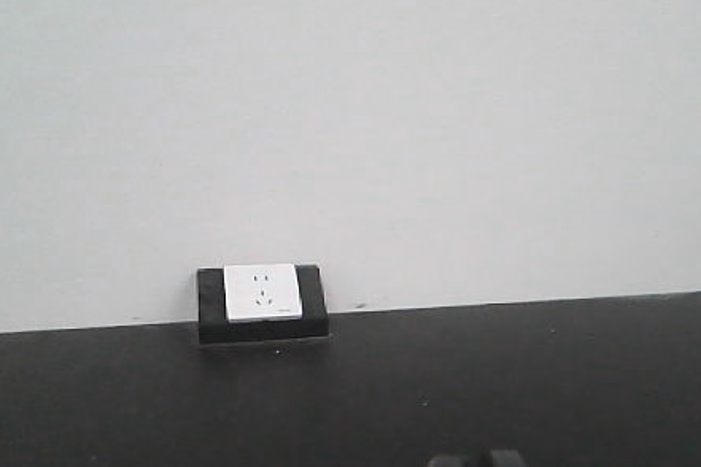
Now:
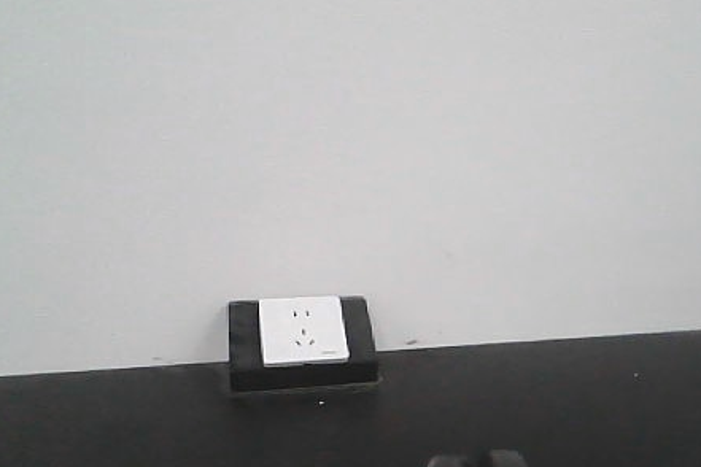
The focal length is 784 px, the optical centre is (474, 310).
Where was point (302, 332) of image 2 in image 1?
[261, 293]
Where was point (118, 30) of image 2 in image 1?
[97, 30]
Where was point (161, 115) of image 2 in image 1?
[135, 103]
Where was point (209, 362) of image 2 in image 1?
[180, 322]
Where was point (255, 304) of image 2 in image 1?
[220, 270]
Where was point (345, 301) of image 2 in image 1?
[300, 268]
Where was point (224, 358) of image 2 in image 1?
[194, 318]
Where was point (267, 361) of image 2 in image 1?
[231, 317]
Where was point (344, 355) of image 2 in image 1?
[298, 312]
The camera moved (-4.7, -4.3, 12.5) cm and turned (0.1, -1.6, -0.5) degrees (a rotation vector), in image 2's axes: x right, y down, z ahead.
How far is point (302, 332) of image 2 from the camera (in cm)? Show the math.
Same point in image 1: (261, 293)
Lens distortion: small
Without the rotation = (261, 293) rotated by (-0.1, 1.6, 0.5) degrees = (284, 293)
Disparity in y = 293 - 332 = -39 px
Pixels from centre = 293 - 310 = -17 px
Depth = (focal length × move down - pixels from centre × move ahead) / disparity = (784 × (-4.3) - (-17) × 12.5) / (-39) = (-3371.2 - (-212.5)) / (-39) = -3158.7 / (-39) = 81.0 cm
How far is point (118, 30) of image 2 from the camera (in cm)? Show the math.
Same point in image 1: (97, 30)
Lens distortion: small
Without the rotation = (97, 30) rotated by (-0.1, 1.6, 0.5) degrees = (126, 32)
Disparity in x = 126 - 118 = 8 px, too small to triangulate
Depth ≈ 71.5 cm
